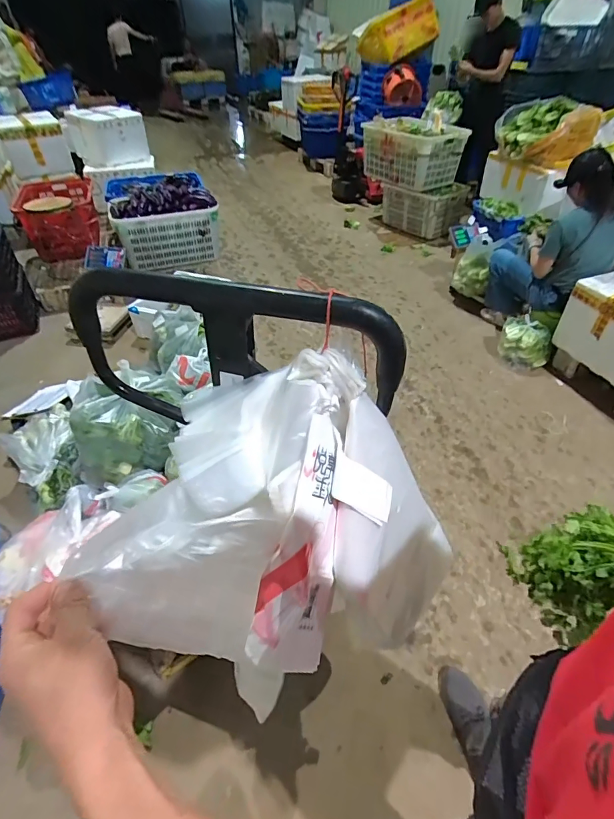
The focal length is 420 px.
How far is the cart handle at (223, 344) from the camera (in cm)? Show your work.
Opposite edges: (69, 318), (405, 356)
True size ≈ 41.3 cm
Size in pixels = √((405 - 69)² + (356 - 318)²) = 338 px
Depth = focal length × true size / size in pixels = 420 × 41.3 / 338 = 51.3 cm
